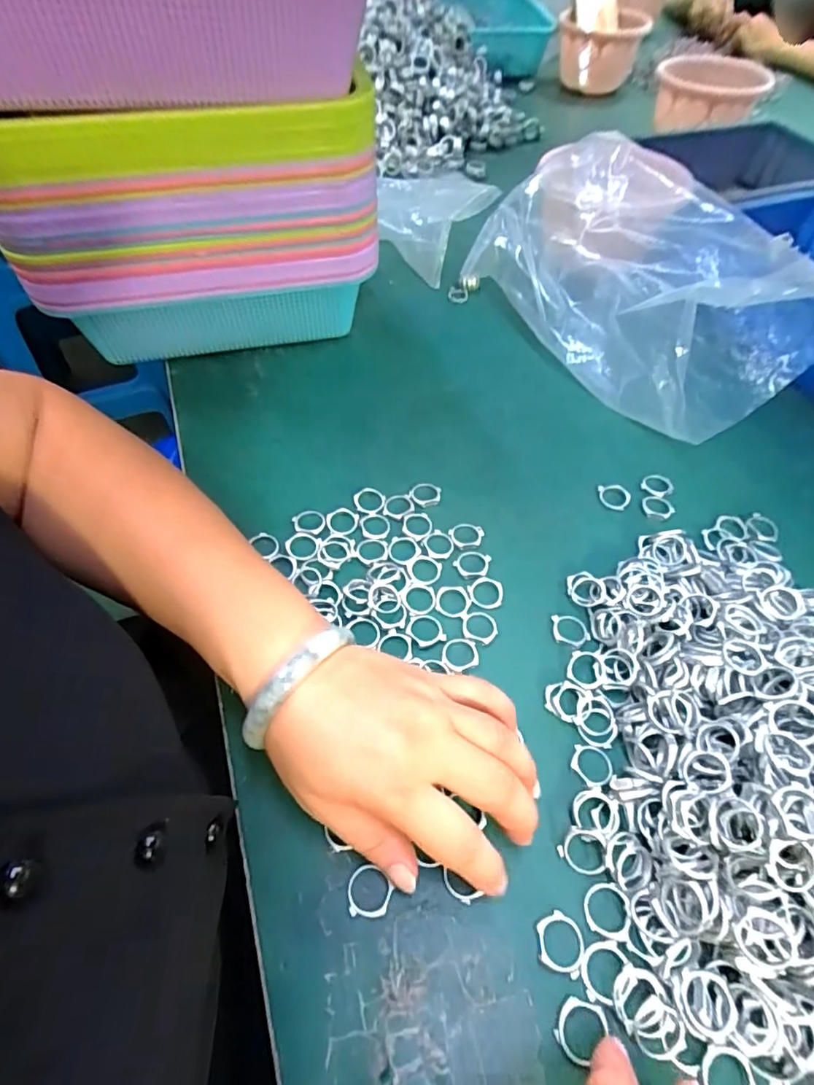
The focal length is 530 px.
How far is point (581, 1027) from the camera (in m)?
0.22
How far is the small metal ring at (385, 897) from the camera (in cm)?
24.5
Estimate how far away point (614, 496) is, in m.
0.39
